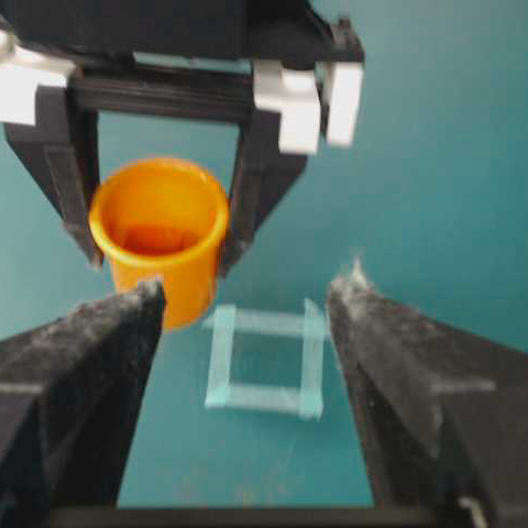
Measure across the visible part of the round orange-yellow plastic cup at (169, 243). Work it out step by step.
True size ≈ 5.4 cm
Edges: (92, 229), (218, 253)
Size in pixels = sqrt((218 - 92)^2 + (253 - 229)^2) = 128 px
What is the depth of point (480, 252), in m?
0.468
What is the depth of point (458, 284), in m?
0.455
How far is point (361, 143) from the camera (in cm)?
50.3
